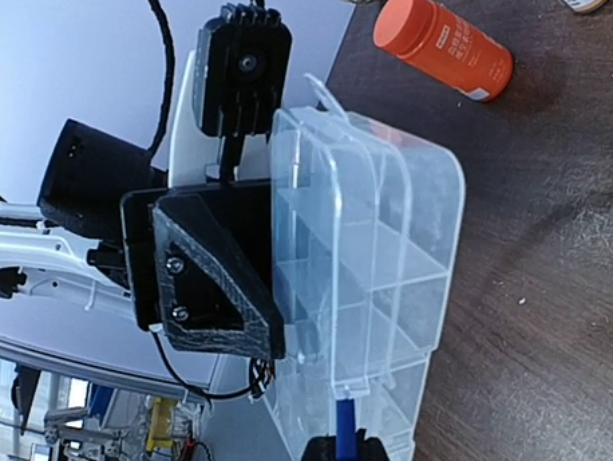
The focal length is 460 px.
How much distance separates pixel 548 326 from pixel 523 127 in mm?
147

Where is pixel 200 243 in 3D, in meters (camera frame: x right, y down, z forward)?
(-0.037, 0.005, 0.156)

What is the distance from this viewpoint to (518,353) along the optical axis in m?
0.260

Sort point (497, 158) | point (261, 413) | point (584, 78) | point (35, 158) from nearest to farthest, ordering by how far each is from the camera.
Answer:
point (584, 78) < point (497, 158) < point (261, 413) < point (35, 158)

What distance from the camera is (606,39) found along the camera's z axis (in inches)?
9.51

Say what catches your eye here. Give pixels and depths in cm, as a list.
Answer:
- thin blue strip [341, 421]: 9.0 cm
- orange bottle [442, 42]: 29.8 cm
- pill box [366, 256]: 10.6 cm

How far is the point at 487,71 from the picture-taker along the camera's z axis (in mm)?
317

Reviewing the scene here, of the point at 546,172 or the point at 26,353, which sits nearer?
the point at 546,172

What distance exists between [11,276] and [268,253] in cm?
36.4

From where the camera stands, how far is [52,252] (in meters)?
0.334

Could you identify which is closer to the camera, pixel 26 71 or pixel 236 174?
pixel 236 174

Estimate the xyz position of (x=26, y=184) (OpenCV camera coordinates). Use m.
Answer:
(-0.457, -0.070, 0.641)

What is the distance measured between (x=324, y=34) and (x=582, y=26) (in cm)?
54.2

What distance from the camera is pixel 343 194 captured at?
0.103 m

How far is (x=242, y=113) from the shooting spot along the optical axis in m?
0.185

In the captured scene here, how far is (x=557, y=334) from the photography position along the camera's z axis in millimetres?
238

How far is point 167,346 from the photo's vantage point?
79.9 cm
